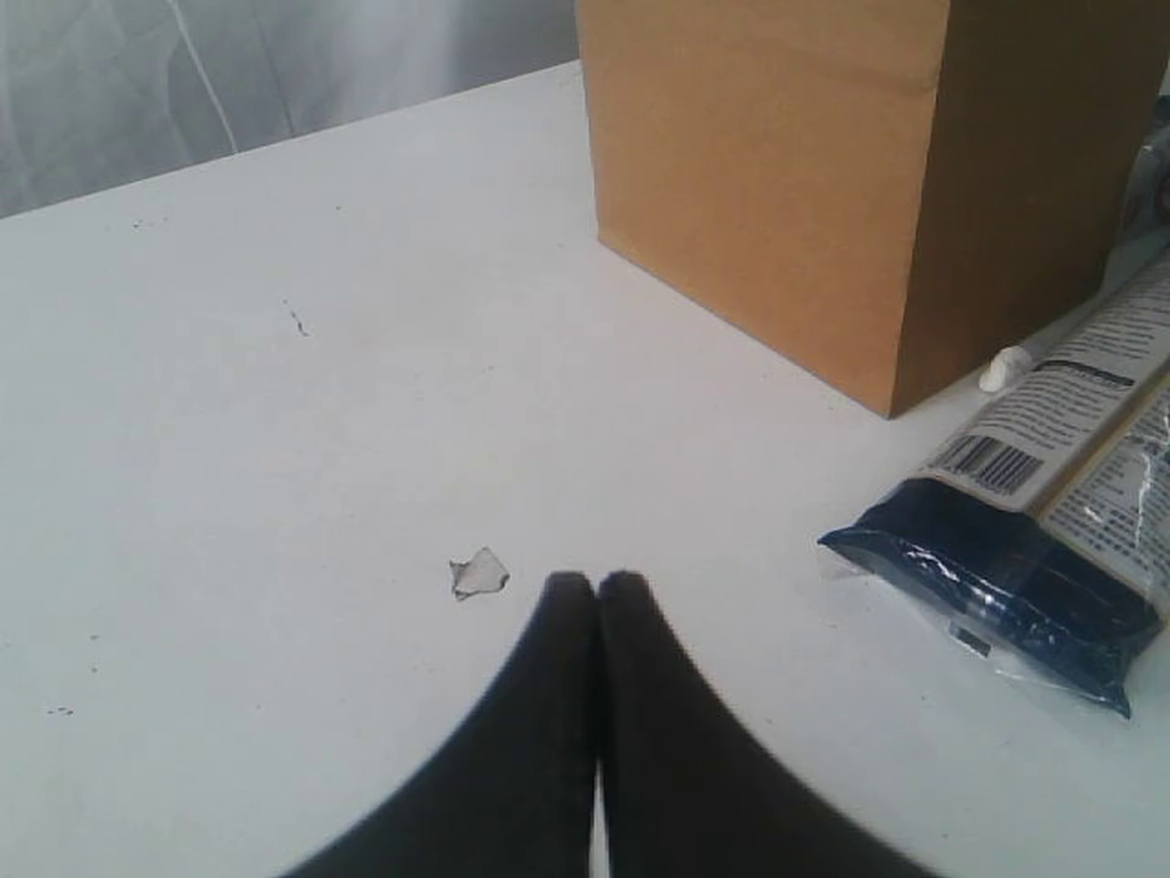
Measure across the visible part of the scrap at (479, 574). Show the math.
Real span ≈ 1.9 cm
Opposite edges: (452, 586), (502, 565)
Apparent span = √((502 − 452)² + (586 − 565)²) = 54 px
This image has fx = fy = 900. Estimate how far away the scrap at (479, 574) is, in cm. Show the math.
Distance = focal length × real span / apparent span = 900 × 1.9 / 54 = 31.7 cm
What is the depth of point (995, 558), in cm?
27.0
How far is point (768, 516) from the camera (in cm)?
32.7
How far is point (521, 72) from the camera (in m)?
0.796
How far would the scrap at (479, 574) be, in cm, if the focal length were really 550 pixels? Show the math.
Distance = focal length × real span / apparent span = 550 × 1.9 / 54 = 19.4 cm
